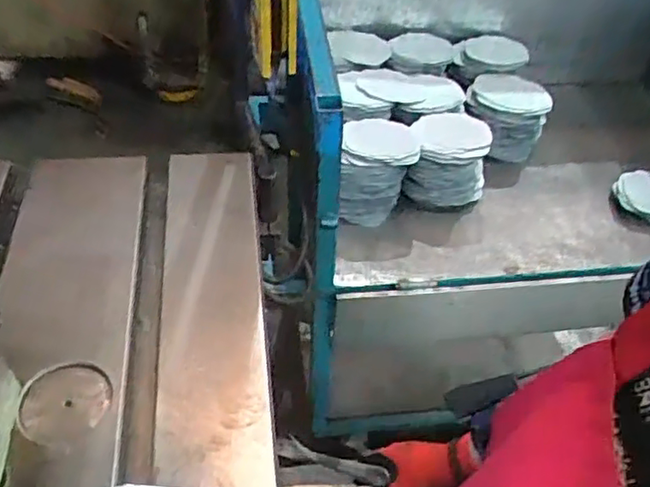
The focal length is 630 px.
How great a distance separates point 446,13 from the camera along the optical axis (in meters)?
1.265

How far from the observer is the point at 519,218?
1246 mm

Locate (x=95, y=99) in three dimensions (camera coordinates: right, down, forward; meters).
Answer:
(-0.952, -0.597, 2.607)

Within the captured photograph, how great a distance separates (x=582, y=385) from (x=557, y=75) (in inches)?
47.29

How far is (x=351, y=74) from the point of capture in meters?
1.283

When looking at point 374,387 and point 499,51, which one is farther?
point 374,387

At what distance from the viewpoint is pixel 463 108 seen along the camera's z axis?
1.235 meters

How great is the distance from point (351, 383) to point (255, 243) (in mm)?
803

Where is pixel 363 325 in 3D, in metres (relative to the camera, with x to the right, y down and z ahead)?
(0.073, 0.158, 1.201)

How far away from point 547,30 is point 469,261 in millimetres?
539

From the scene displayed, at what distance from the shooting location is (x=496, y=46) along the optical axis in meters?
1.303

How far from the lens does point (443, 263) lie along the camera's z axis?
3.767 feet

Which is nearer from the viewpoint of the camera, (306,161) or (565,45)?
(306,161)

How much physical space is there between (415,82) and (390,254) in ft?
1.208

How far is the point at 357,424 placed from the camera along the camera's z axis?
1533mm

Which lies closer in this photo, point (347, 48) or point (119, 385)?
point (119, 385)

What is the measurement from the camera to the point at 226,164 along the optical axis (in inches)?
33.00

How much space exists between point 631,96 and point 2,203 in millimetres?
1350

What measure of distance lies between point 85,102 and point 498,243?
80.68 inches

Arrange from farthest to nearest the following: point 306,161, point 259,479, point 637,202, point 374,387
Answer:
point 374,387, point 637,202, point 306,161, point 259,479

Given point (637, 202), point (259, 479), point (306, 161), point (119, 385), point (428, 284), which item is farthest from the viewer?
point (637, 202)

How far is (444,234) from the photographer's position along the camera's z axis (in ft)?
4.166

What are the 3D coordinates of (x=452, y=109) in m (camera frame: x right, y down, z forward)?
(0.249, -0.262, 1.233)
